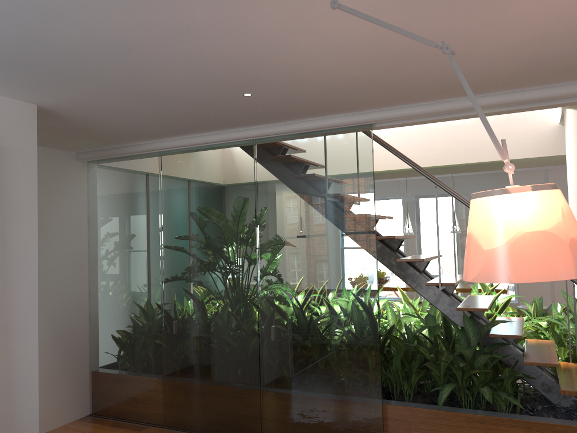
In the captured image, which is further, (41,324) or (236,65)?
(41,324)

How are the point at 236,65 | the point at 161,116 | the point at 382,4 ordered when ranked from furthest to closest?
the point at 161,116 → the point at 236,65 → the point at 382,4

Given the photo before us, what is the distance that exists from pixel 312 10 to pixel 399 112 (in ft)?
5.05

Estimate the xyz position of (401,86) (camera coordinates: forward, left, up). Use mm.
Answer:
(2833, -632, 727)

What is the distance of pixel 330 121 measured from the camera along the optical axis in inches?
137

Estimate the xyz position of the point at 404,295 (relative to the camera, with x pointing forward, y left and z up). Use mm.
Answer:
(5387, -1236, -835)

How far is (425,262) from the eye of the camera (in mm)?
3832

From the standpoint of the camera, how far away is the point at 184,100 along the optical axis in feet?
9.81

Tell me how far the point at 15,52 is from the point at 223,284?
225 cm

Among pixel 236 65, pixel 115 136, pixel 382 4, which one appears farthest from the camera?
pixel 115 136

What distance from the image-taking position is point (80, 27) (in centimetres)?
194

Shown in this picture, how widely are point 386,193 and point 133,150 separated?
2972mm

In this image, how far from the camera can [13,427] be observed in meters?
2.76

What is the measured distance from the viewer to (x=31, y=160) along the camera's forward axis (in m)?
2.93

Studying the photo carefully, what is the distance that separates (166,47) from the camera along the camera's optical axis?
7.10 ft

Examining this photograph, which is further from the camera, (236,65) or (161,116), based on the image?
(161,116)

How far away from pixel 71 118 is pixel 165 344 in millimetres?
1926

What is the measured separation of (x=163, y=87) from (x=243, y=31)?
0.86 m

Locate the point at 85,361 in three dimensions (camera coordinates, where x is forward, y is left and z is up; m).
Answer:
(4.53, 1.81, -1.29)

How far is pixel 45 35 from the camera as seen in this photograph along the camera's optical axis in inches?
79.0

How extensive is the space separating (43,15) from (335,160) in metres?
2.13

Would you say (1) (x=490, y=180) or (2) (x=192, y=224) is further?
(1) (x=490, y=180)

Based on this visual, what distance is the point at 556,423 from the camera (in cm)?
302
